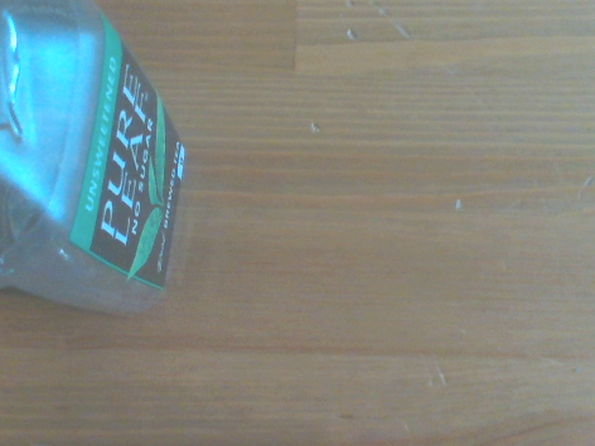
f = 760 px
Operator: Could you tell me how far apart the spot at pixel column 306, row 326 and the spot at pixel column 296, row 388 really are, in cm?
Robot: About 1.9 centimetres apart.
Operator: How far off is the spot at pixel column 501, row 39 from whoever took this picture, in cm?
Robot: About 25.7 centimetres.
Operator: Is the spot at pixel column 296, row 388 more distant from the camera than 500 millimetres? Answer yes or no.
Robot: No
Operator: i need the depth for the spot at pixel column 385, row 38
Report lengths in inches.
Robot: Close to 10.1 inches.
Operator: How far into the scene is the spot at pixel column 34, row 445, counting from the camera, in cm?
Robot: About 23.7 centimetres from the camera.
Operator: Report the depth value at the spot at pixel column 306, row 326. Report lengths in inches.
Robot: Close to 9.5 inches.
